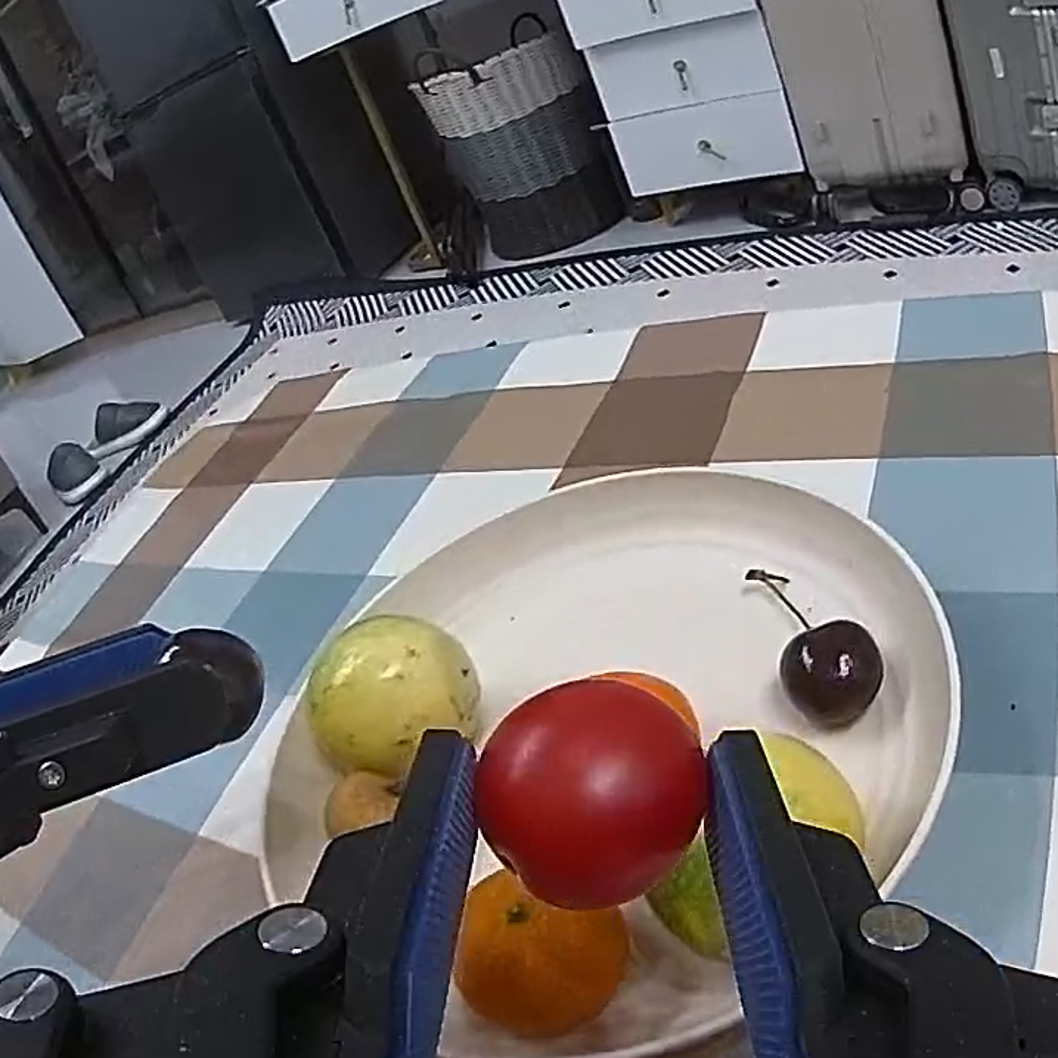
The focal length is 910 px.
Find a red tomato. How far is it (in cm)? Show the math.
Pixel: (589, 793)
Endpoints: (508, 863), (677, 713)
Span in the image = sqrt((677 - 508)^2 + (863 - 713)^2) = 226 px
Physical span: about 3.1 cm
Distance = focal length * physical span / span in the image = 910 * 3.1 / 226 = 12.5 cm
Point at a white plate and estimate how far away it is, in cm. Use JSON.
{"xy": [614, 573], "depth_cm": 33.1}
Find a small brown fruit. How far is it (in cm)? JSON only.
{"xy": [360, 799], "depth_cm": 25.3}
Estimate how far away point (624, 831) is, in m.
0.114
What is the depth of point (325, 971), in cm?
7.3
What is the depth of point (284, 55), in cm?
189.2
